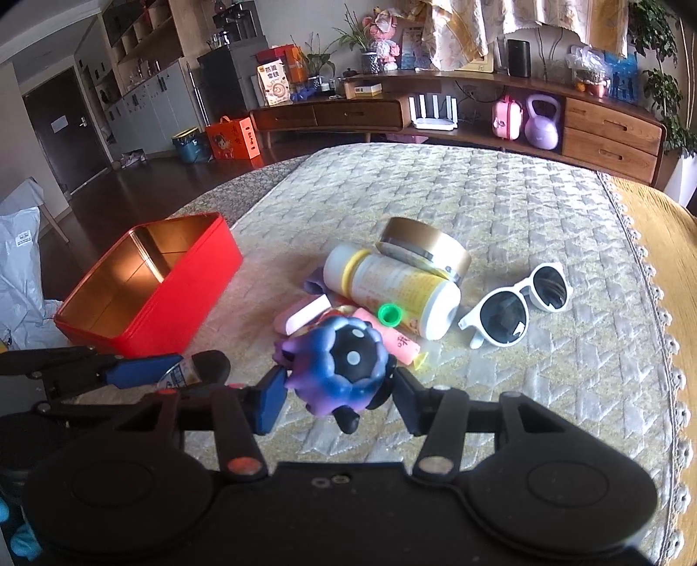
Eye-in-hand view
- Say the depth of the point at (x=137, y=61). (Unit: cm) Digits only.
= 257.4
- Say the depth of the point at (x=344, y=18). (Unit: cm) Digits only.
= 148.1
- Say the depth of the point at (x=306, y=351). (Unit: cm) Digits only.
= 13.5
